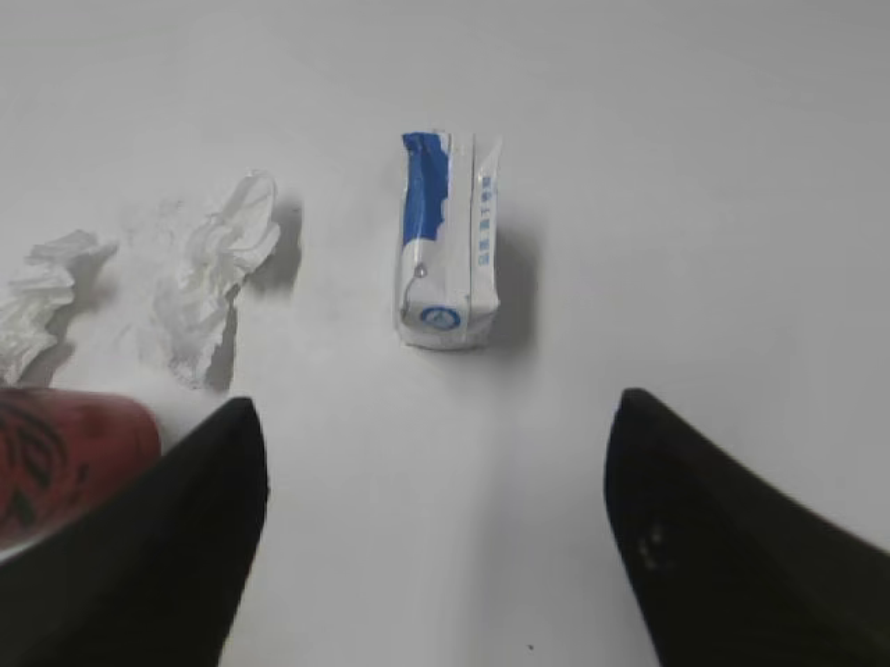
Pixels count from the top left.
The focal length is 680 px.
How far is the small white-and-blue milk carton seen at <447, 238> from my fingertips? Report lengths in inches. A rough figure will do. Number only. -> 5
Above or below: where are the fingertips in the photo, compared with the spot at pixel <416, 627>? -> above
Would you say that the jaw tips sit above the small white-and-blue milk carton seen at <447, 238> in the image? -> no
